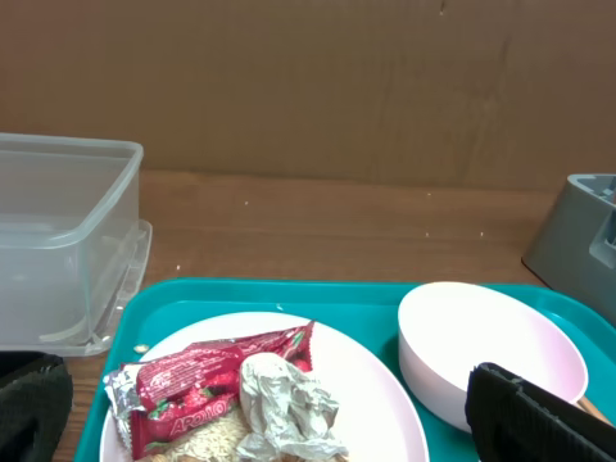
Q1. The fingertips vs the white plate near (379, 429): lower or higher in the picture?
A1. Higher.

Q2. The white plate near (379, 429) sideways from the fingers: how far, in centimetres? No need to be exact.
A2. 7 cm to the right.

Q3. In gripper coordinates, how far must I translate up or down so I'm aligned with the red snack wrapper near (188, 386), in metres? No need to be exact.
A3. 0.11 m down.

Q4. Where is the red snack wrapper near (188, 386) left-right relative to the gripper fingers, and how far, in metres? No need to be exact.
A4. 0.05 m to the left.

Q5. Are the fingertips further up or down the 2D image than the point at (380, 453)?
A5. Up.

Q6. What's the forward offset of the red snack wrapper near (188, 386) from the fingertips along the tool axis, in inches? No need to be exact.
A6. 4 in.

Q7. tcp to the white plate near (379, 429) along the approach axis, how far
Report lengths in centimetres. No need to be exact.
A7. 11 cm.

